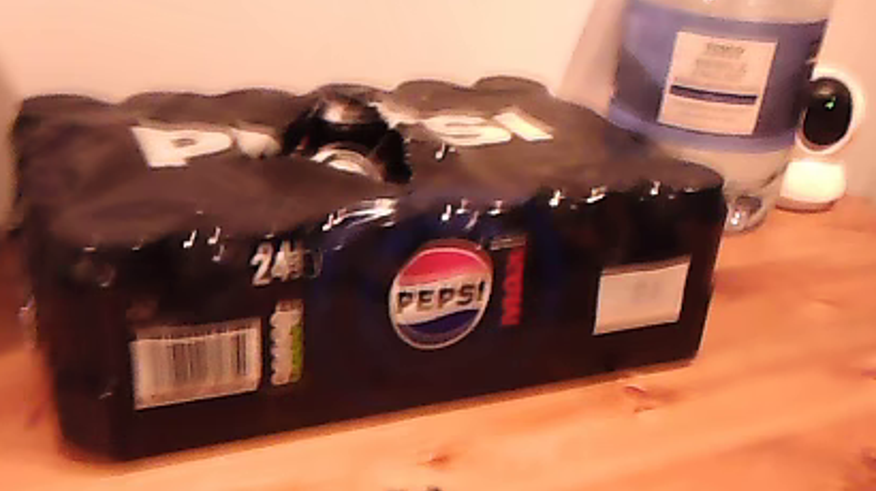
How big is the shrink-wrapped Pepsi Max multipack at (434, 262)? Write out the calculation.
True size ≈ 38.6 cm
Endpoints: (31, 281), (718, 250)
Size in the image = sqrt((718 - 31)^2 + (281 - 250)^2) = 688 px
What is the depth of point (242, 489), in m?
0.47
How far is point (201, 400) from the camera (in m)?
0.48
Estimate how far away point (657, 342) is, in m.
0.59
